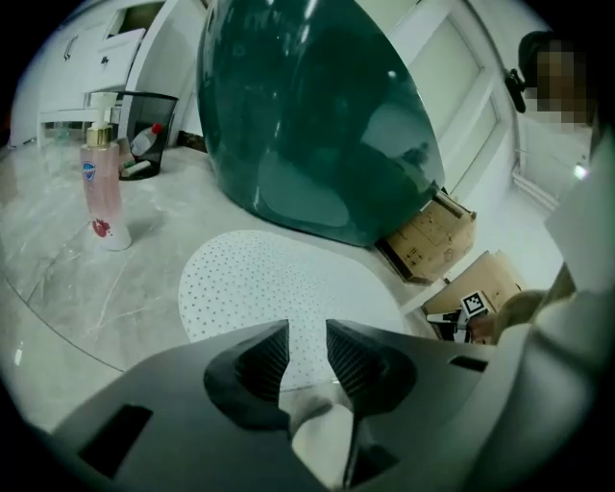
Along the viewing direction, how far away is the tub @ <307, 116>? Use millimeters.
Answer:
Roughly 239 mm from the viewpoint.
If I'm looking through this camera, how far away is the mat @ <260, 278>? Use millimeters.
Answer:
Looks like 303 mm.
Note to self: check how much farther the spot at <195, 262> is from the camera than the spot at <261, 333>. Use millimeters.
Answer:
Just about 153 mm.
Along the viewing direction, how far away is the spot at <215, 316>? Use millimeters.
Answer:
Maybe 199 mm.
